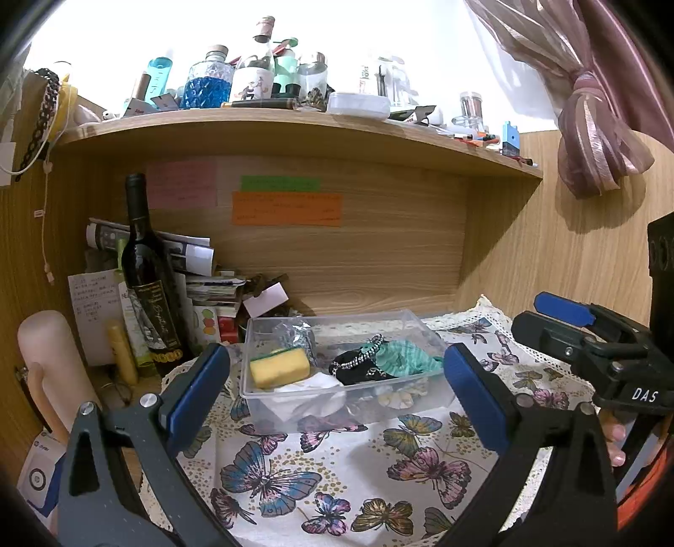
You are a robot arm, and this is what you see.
camera to the spot at (241, 227) distance pls
Answer: The spot at (241, 227) is at a depth of 44.5 cm.
Length of the straight line joining the spot at (346, 131) and the spot at (306, 464)?
Answer: Measured point to point, the spot at (346, 131) and the spot at (306, 464) are 35.7 cm apart.
What is the distance between the camera and the spot at (412, 392)?
Answer: The spot at (412, 392) lies at roughly 26.7 cm from the camera.
